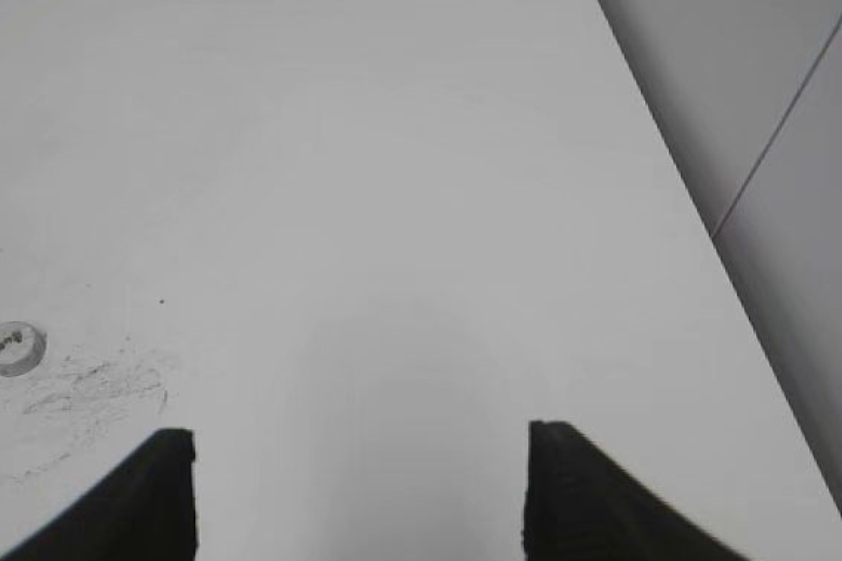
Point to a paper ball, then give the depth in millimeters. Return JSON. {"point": null, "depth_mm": null}
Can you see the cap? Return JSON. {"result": true}
